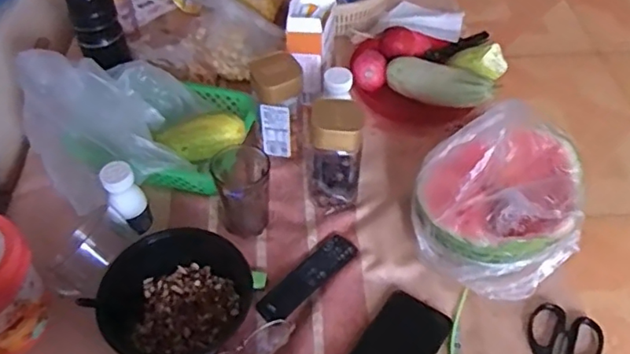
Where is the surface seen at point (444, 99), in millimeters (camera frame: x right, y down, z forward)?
(186, -112, 833)

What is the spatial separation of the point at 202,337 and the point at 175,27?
2.017ft

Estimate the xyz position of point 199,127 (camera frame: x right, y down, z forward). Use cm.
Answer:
(-15.4, -6.5, 73.6)

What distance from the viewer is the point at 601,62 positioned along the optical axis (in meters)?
1.60

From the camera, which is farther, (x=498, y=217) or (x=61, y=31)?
(x=61, y=31)

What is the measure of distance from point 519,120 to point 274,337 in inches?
14.56

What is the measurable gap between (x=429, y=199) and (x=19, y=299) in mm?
467

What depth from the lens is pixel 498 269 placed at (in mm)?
626

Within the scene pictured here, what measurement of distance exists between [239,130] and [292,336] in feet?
0.86

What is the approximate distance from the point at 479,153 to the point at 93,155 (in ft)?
1.61

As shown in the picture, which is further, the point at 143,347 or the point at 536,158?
the point at 536,158

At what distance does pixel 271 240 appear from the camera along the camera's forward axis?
736 mm

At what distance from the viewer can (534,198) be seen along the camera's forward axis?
593 millimetres

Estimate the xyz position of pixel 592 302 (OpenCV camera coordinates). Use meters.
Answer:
(0.542, 0.247, 1.146)

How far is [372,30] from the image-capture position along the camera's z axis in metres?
1.03

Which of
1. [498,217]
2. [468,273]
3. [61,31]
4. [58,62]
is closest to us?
[498,217]

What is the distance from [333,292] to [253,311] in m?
0.10

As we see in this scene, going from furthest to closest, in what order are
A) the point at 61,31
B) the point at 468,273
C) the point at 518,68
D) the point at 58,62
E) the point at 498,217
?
the point at 518,68
the point at 61,31
the point at 58,62
the point at 468,273
the point at 498,217

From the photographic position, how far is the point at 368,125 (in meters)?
0.85

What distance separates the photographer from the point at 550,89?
5.017 feet

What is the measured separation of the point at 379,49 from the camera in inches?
35.77

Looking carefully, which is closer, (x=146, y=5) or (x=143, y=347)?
(x=143, y=347)

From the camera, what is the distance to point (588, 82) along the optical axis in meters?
1.54
